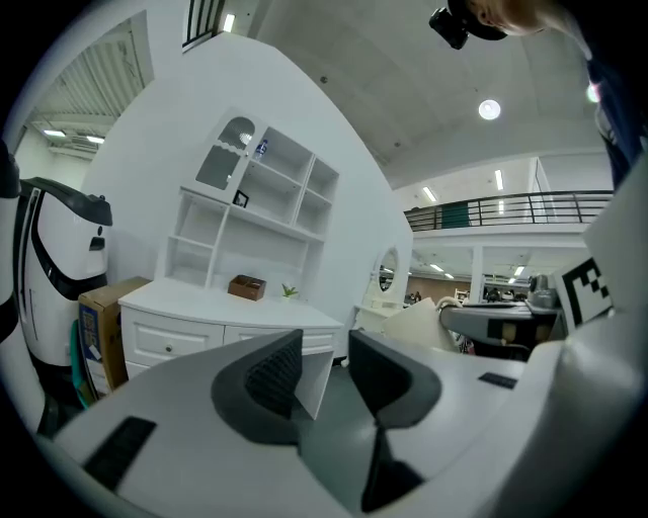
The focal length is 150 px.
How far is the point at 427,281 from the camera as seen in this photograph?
6.458 meters

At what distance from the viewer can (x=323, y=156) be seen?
1.350 m

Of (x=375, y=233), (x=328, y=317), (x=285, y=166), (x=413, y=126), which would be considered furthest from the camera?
(x=413, y=126)

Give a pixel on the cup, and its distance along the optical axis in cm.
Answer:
(423, 326), 15.6 cm

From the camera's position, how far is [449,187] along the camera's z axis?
13.520 ft

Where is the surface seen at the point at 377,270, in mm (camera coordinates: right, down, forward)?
(640, 150, 1833)

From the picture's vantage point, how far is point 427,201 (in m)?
4.983

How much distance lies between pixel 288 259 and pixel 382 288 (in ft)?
4.356

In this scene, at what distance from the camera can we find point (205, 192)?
2.131ft

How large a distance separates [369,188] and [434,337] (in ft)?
6.322

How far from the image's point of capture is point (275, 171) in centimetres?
89.1

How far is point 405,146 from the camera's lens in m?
4.109

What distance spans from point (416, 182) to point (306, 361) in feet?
18.250

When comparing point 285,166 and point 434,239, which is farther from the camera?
point 434,239

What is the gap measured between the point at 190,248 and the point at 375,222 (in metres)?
1.872

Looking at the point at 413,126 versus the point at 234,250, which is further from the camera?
the point at 413,126

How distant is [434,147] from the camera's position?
12.083ft

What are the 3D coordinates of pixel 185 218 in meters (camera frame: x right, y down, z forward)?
(-0.898, -0.262, 0.763)
